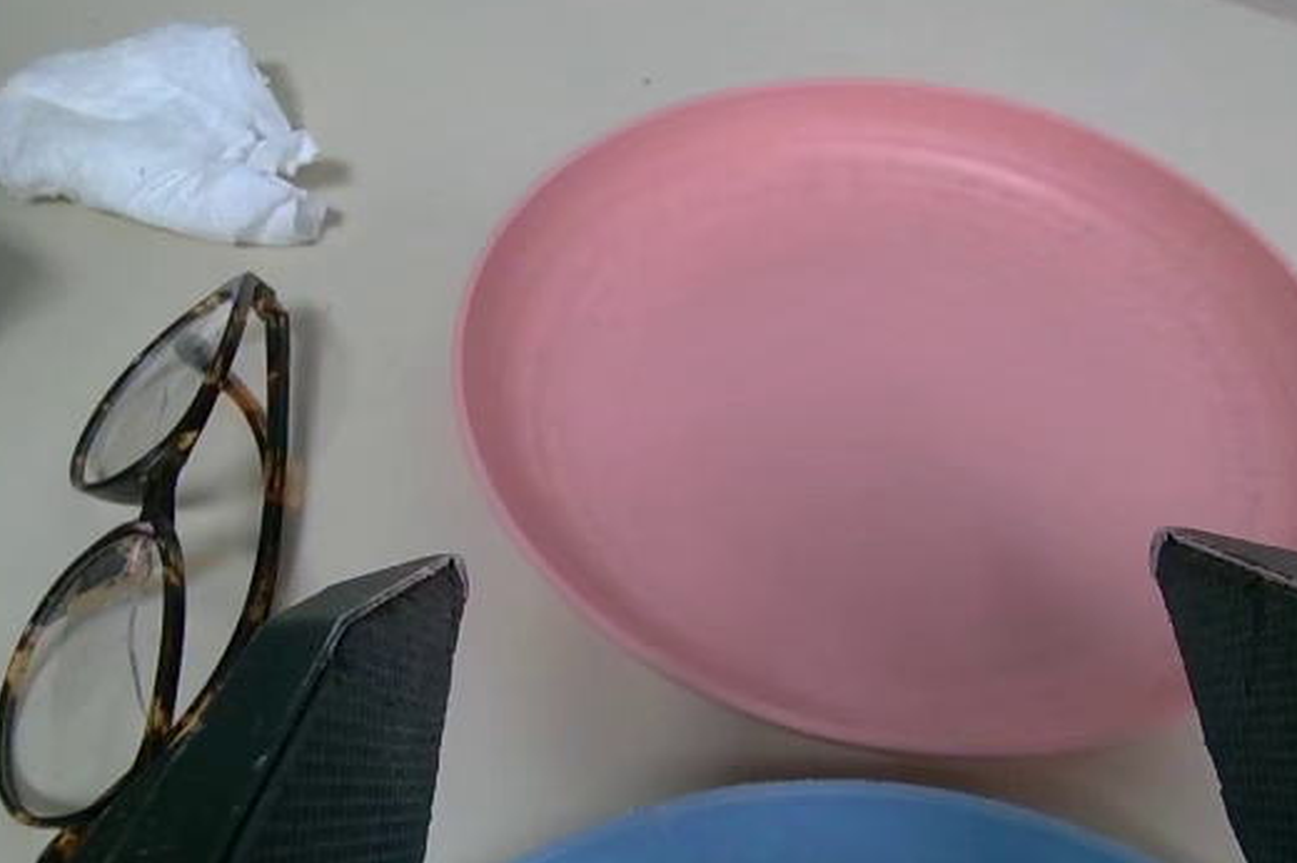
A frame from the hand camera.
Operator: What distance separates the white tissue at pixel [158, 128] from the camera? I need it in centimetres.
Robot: It's 27 centimetres away.
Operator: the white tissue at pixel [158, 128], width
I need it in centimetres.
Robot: Around 9 centimetres, I'd say.
